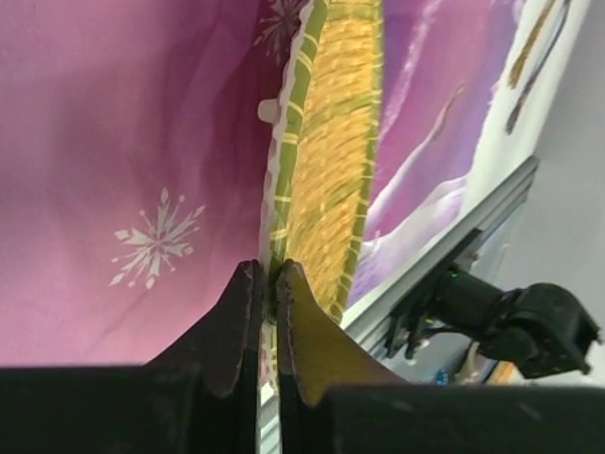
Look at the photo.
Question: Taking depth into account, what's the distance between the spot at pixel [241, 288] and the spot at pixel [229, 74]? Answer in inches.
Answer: 3.7in.

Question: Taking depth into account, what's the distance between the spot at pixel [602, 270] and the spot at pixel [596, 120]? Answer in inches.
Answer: 9.0in.

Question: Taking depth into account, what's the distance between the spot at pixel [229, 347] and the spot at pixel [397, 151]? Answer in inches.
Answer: 11.0in.

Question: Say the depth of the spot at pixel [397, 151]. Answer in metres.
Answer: 0.347m.

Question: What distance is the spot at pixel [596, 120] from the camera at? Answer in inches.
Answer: 28.1in.

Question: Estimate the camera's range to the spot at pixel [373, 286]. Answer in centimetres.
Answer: 42.7cm.

